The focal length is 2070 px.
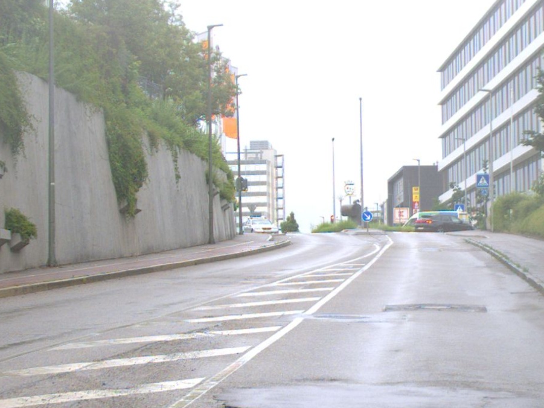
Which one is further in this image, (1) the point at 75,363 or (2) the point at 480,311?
(2) the point at 480,311

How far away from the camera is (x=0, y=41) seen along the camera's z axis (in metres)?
45.0

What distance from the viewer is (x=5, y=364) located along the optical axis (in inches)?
756

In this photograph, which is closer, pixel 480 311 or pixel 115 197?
pixel 480 311

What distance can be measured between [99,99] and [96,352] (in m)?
33.2

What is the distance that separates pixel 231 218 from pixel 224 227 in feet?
2.80

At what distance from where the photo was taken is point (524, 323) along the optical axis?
85.3 ft

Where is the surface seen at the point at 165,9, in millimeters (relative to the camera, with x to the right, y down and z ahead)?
(-3714, -6771, 72742)

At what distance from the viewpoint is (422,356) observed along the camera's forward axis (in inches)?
807

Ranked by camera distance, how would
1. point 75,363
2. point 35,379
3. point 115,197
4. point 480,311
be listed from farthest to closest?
point 115,197
point 480,311
point 75,363
point 35,379

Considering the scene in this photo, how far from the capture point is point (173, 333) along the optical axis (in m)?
24.2

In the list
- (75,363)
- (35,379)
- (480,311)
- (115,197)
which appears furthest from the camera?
(115,197)

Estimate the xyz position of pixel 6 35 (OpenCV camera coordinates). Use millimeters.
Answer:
(-5966, -3766, 46913)

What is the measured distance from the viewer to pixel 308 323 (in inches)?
1019

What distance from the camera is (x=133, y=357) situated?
20.1 meters

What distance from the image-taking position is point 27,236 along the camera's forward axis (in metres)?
45.1

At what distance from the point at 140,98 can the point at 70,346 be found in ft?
122

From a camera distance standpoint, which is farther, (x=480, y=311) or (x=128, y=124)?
(x=128, y=124)

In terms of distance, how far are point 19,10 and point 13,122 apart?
6.45m

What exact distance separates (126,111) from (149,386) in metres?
40.5

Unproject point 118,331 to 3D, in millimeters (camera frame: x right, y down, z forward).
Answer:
(-1790, 1477, 24166)

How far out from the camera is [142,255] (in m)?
51.0

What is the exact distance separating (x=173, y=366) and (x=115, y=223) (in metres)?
35.3
